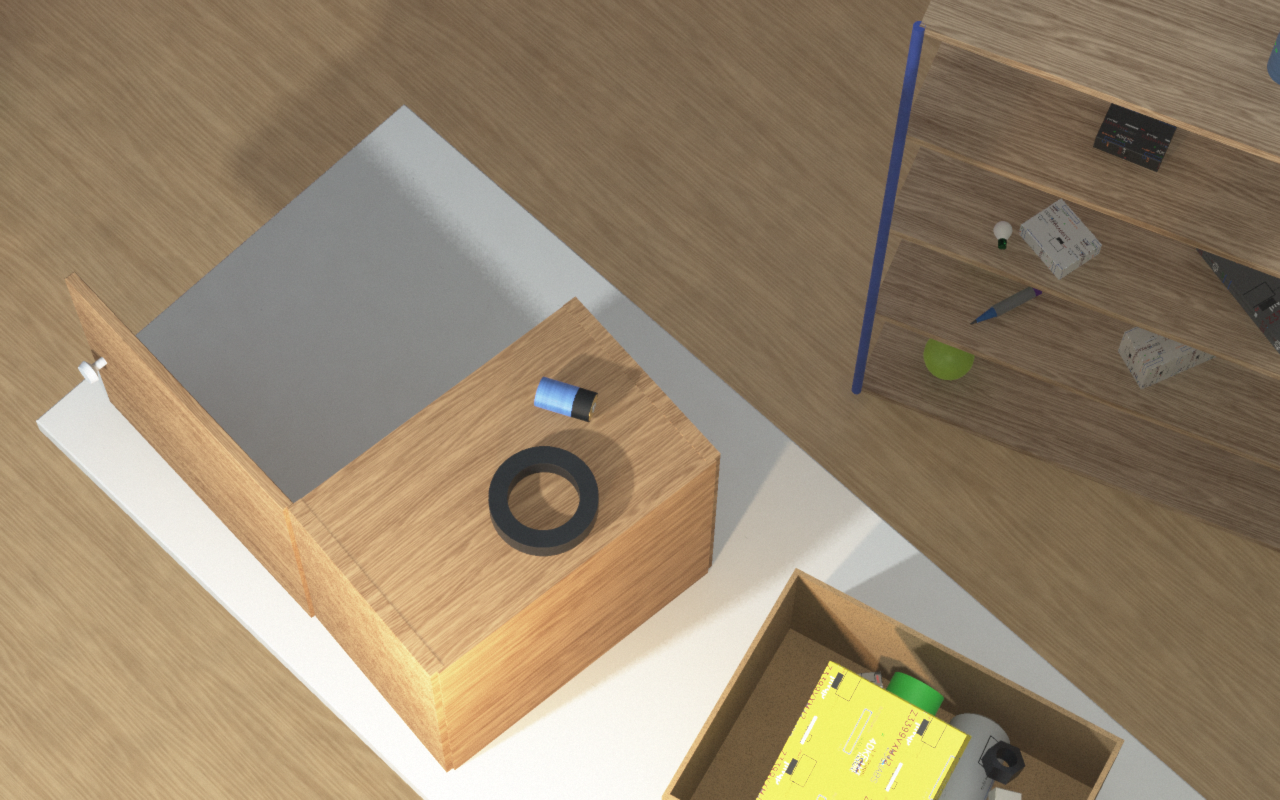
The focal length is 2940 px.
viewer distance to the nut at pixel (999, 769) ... 3.17 meters
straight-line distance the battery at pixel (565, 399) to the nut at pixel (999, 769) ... 0.61 meters
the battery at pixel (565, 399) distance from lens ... 3.11 meters
